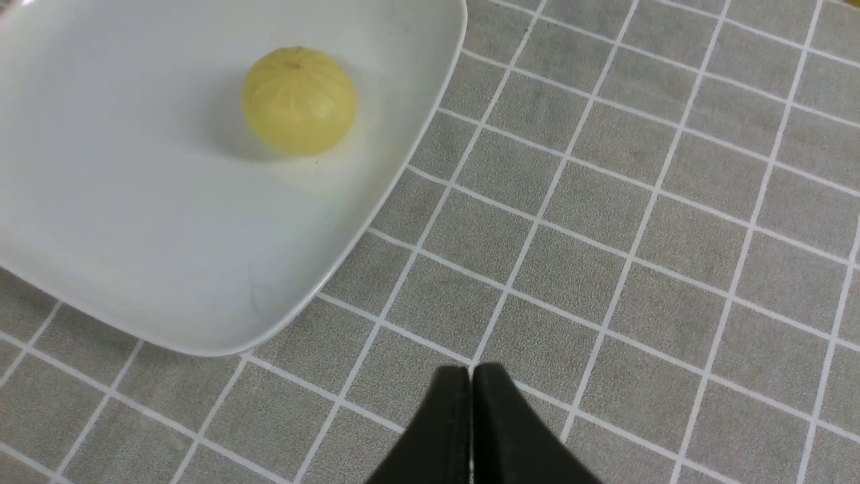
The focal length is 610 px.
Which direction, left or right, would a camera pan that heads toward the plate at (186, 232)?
left
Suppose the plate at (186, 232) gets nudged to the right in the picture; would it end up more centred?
yes
